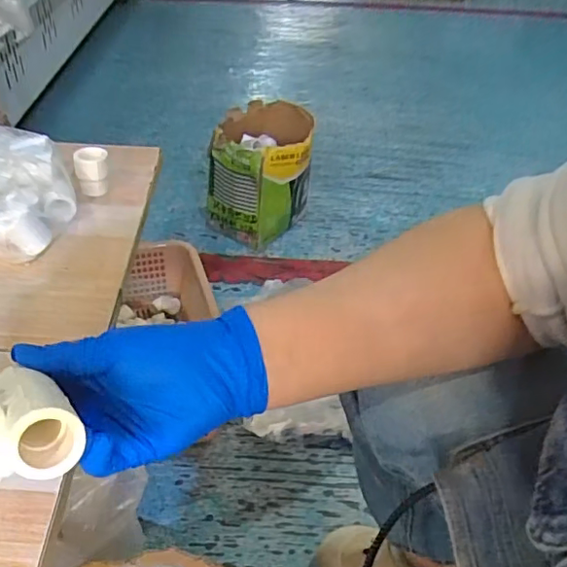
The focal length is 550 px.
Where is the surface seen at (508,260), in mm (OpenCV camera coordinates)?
(123, -10, 337)

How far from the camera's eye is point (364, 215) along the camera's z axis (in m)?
1.445

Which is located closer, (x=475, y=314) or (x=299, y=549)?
(x=475, y=314)

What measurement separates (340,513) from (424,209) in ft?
2.996

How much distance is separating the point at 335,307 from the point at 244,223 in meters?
0.971

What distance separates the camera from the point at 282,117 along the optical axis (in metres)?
1.368

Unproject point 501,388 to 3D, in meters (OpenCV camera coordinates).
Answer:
(0.143, 0.074, 0.391)

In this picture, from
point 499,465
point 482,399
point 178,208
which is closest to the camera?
point 499,465

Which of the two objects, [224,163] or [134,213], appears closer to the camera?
[134,213]

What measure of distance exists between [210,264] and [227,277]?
0.163ft

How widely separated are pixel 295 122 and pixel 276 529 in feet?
3.097

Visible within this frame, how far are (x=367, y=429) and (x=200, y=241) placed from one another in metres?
0.938

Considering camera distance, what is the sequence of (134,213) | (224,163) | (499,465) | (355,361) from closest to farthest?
1. (355,361)
2. (499,465)
3. (134,213)
4. (224,163)

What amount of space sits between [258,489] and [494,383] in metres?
0.525

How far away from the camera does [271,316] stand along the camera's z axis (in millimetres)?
314

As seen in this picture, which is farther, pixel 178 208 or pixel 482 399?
pixel 178 208

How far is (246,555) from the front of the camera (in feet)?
2.407

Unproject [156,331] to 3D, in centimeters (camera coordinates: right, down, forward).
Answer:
(-7.2, 2.7, 30.0)

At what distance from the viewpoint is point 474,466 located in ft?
1.159

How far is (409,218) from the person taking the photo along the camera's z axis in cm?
145.7

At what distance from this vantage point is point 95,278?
0.452 meters

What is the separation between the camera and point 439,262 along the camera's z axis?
33.9cm

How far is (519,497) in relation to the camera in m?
0.340
